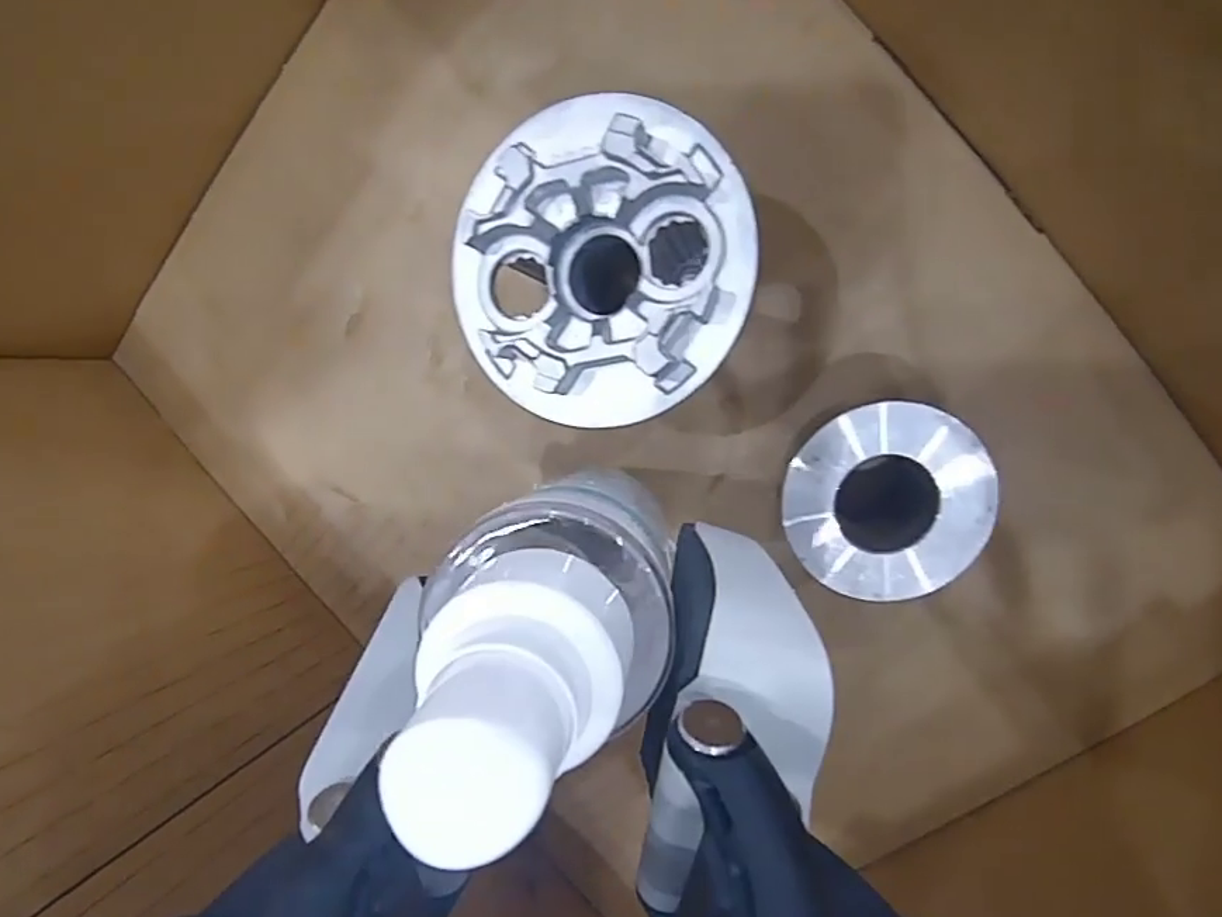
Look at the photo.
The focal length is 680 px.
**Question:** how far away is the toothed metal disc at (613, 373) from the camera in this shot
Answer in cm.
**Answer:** 13.3 centimetres

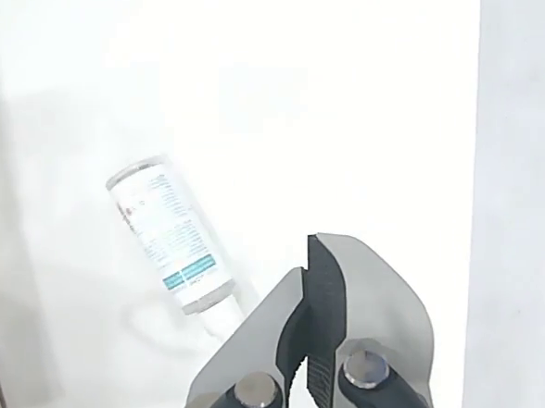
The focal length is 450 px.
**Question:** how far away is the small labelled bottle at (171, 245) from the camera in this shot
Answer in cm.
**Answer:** 30.6 centimetres

